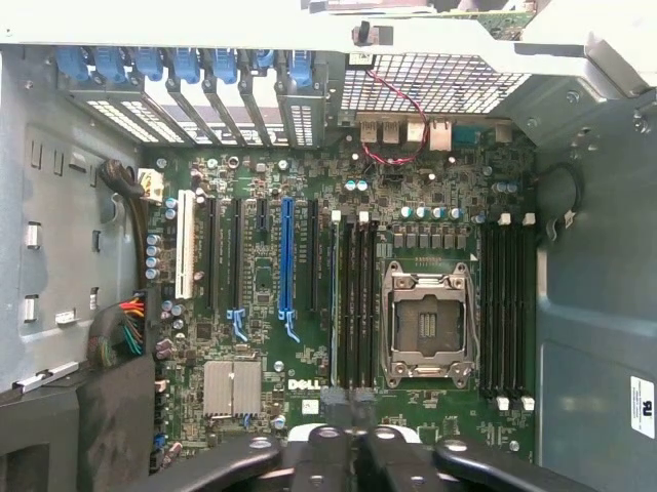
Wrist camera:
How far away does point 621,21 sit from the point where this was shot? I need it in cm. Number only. 19.9
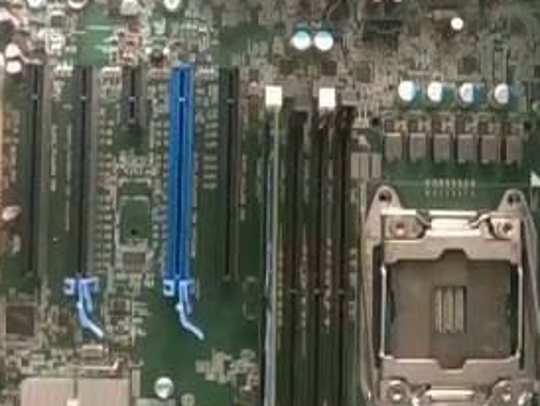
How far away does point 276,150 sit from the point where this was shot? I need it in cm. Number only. 32.1
